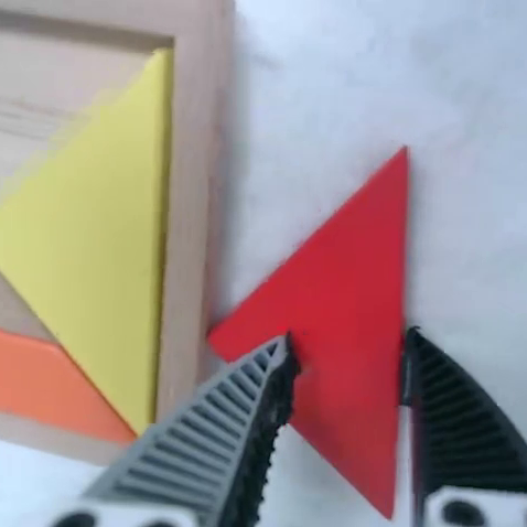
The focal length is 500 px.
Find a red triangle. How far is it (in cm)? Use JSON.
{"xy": [336, 291], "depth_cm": 12.0}
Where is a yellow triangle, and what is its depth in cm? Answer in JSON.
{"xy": [74, 239], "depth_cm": 12.7}
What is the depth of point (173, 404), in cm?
13.6
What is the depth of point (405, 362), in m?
0.117
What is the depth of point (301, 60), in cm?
11.0
